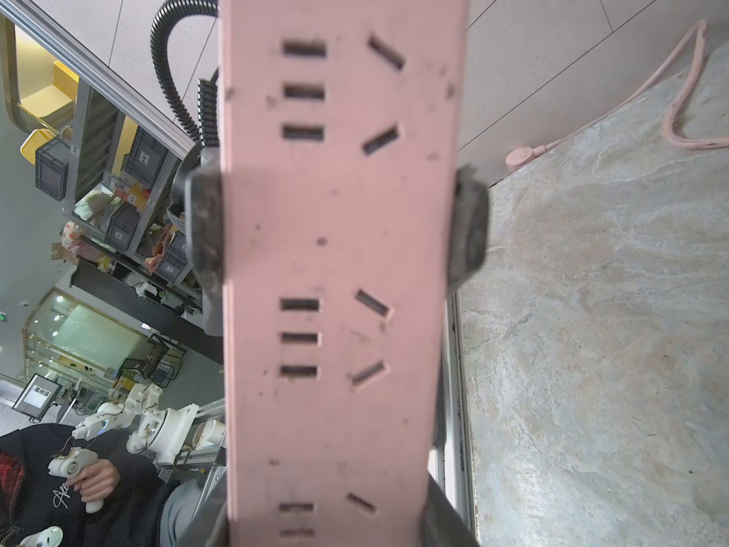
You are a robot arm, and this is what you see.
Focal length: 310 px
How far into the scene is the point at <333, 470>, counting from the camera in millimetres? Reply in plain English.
I'd say 62 millimetres.
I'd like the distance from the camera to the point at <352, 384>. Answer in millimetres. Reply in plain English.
61 millimetres from the camera.
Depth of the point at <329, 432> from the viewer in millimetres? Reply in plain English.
It's 61 millimetres away.
